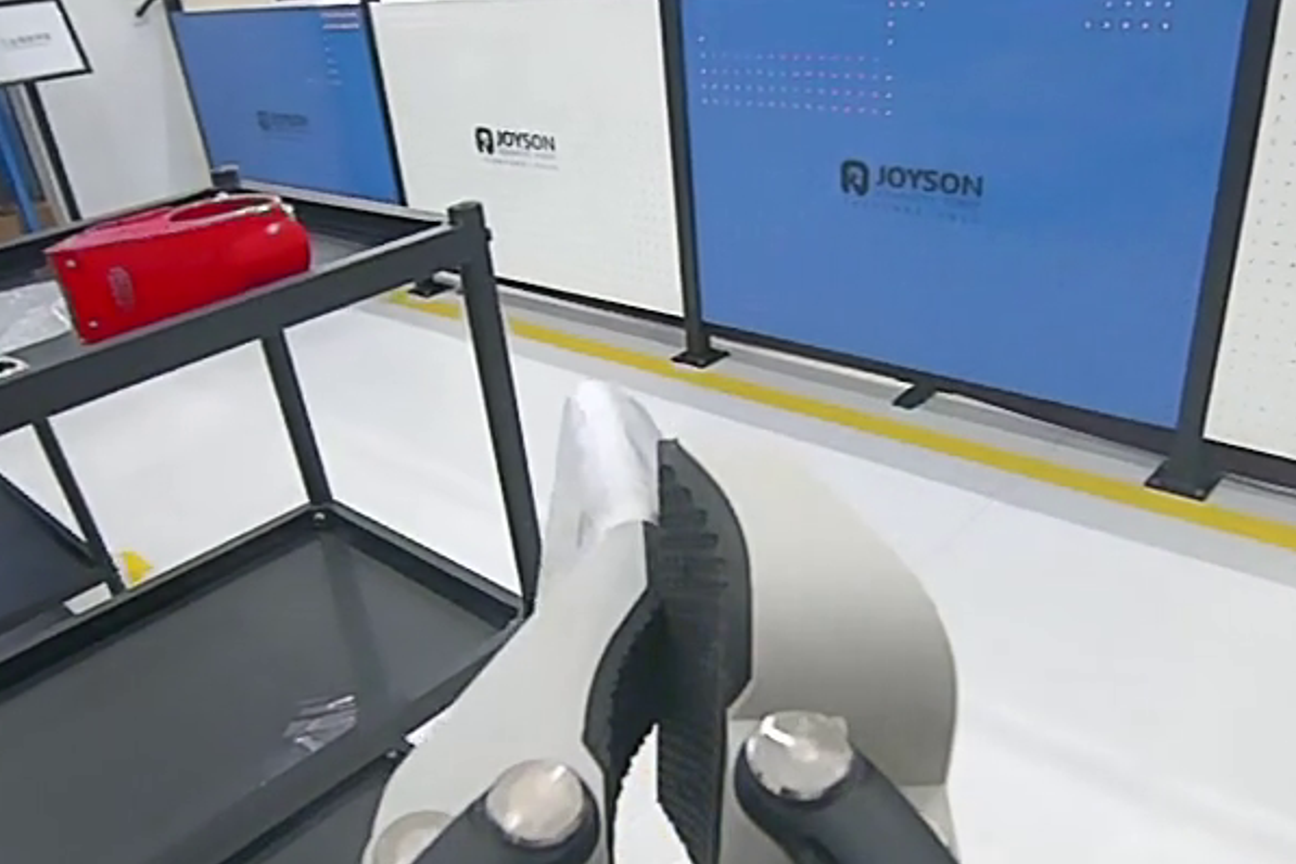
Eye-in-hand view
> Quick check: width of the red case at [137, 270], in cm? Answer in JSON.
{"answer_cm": 6.6}
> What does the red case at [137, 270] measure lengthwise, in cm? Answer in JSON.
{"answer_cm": 13.8}
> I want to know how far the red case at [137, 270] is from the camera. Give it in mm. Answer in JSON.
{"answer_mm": 624}
